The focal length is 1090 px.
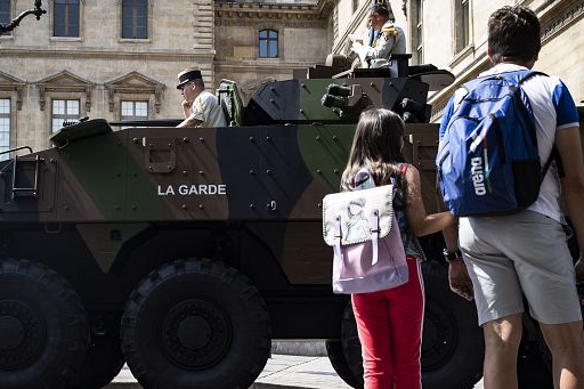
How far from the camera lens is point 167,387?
806cm

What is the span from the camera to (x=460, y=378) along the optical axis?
314 inches

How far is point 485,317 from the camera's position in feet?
13.4

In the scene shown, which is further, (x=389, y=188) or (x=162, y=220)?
(x=162, y=220)

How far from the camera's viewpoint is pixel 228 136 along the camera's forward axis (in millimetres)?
8556

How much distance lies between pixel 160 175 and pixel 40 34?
3905cm

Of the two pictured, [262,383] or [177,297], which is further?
[262,383]

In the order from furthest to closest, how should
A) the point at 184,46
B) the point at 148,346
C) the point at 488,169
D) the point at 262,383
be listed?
1. the point at 184,46
2. the point at 262,383
3. the point at 148,346
4. the point at 488,169

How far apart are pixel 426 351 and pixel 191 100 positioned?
3057mm

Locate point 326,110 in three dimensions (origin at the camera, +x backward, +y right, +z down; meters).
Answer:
(-8.74, 0.28, -0.67)

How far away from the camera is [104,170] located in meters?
8.59

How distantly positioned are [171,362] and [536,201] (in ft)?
15.3

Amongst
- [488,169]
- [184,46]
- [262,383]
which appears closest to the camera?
[488,169]

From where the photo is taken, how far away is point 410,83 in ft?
29.4

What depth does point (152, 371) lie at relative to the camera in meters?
8.06

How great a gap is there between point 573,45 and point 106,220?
14.4 metres

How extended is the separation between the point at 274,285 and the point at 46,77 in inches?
1526

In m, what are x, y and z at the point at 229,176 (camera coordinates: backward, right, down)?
(-8.50, -0.49, -0.14)

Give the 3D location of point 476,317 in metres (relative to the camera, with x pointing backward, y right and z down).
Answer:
(-7.98, 1.34, 0.90)

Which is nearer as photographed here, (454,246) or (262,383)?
(454,246)

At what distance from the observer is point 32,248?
889 centimetres

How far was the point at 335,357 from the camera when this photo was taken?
29.6ft

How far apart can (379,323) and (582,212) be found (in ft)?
3.37
